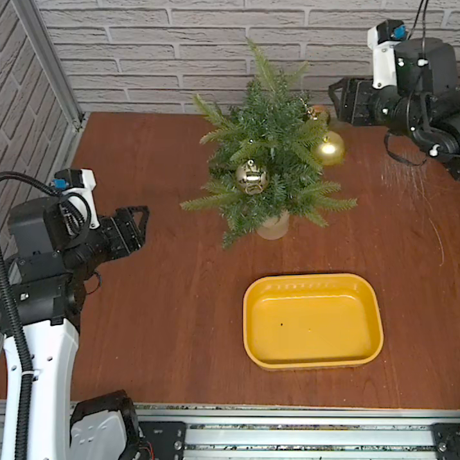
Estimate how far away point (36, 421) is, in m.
0.431
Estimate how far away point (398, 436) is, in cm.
78.2
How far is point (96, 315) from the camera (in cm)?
90.0
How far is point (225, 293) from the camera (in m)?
0.923
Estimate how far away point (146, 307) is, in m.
0.907
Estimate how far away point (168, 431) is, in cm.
76.5
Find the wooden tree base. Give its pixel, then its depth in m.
(275, 227), 0.978 m
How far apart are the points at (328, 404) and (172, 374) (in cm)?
28.0
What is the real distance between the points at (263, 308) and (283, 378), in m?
0.132
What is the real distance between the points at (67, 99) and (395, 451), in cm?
106.0
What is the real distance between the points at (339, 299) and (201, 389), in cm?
30.4
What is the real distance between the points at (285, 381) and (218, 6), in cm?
77.4
